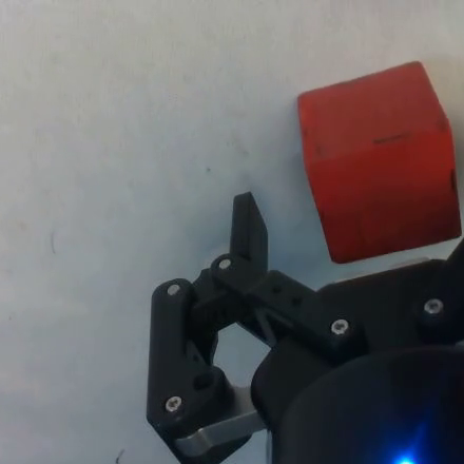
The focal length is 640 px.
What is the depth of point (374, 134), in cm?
21.5
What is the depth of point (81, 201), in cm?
27.7
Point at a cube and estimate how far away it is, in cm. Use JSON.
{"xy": [380, 159], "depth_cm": 21.1}
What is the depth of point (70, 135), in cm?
25.6
